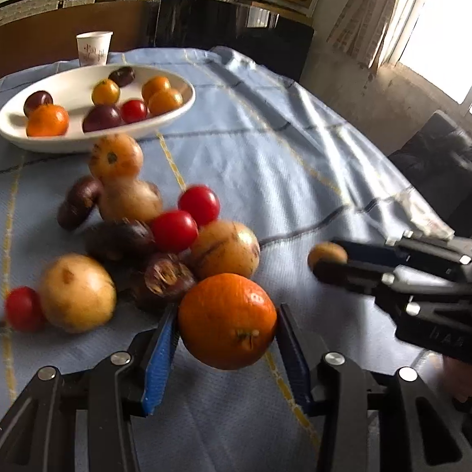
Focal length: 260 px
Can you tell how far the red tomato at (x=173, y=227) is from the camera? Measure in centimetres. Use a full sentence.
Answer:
The range from the camera to the red tomato at (x=173, y=227) is 16.0 centimetres.
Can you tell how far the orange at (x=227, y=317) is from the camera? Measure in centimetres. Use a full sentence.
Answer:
The range from the camera to the orange at (x=227, y=317) is 9.9 centimetres.
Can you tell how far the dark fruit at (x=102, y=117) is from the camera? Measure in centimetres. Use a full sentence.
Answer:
The range from the camera to the dark fruit at (x=102, y=117) is 19.5 centimetres.
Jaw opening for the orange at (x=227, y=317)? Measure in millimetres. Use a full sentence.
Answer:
The width across the orange at (x=227, y=317) works out to 43 millimetres.
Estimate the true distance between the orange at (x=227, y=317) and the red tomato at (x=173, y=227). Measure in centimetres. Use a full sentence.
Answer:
As the crow flies, the orange at (x=227, y=317) to the red tomato at (x=173, y=227) is 8.1 centimetres.
